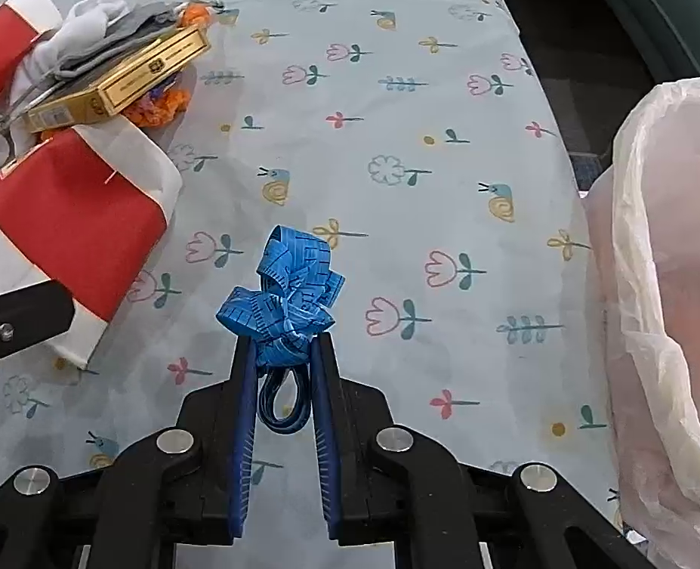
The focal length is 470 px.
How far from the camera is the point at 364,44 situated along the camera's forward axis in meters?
0.235

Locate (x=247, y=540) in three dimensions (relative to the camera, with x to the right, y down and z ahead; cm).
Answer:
(-3.2, 8.8, 14.0)

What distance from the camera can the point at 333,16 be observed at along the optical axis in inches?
9.73

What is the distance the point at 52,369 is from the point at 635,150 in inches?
10.19

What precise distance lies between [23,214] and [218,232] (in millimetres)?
80

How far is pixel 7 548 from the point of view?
0.046 metres

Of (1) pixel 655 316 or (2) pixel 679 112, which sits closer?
(1) pixel 655 316

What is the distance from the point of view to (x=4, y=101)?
0.579ft

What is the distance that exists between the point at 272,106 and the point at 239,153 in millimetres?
33

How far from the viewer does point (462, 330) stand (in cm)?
17.0

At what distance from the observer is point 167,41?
0.151 m

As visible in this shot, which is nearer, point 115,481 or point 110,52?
point 115,481

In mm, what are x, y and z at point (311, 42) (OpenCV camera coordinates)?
(-19, -134, 237)

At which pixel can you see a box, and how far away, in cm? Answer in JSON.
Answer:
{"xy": [123, 78], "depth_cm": 14.0}

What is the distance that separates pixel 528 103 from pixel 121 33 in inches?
8.15

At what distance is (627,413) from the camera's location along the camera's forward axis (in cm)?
14.5

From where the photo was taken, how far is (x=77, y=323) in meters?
0.149

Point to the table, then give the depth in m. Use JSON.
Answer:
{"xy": [394, 44], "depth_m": 0.235}

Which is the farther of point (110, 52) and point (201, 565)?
point (110, 52)
